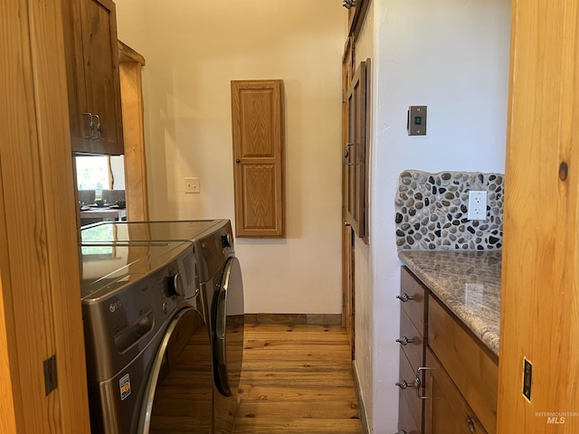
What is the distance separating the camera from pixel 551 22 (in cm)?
42

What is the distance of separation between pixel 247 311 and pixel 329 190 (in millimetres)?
1178

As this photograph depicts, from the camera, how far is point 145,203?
9.14 ft

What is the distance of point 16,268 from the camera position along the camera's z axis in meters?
0.49

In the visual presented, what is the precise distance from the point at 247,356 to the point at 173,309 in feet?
5.61

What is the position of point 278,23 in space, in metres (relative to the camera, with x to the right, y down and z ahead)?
(-0.08, -1.44, 2.80)

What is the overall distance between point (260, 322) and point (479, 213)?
207 centimetres

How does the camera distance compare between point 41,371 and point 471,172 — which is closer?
point 41,371

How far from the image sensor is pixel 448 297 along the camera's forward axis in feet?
3.02

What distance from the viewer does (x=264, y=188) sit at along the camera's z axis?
283 cm

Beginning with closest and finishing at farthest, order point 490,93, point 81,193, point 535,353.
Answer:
1. point 535,353
2. point 490,93
3. point 81,193

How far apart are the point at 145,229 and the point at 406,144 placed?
113 cm

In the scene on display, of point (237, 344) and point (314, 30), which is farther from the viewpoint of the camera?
point (314, 30)

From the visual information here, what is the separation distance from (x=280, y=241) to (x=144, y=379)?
2.20 m

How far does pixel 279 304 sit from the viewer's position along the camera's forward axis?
3.01 meters

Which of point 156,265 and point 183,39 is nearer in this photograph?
point 156,265

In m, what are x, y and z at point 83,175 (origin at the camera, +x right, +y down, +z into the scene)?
(-2.87, -0.57, 5.22)

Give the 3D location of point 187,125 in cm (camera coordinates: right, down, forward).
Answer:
(-79, -71, 290)

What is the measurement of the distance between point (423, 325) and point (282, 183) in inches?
72.6

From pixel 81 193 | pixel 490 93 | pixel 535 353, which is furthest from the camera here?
pixel 81 193

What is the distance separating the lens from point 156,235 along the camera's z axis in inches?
56.1

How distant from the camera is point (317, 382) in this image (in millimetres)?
2193

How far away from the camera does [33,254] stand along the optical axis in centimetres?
52
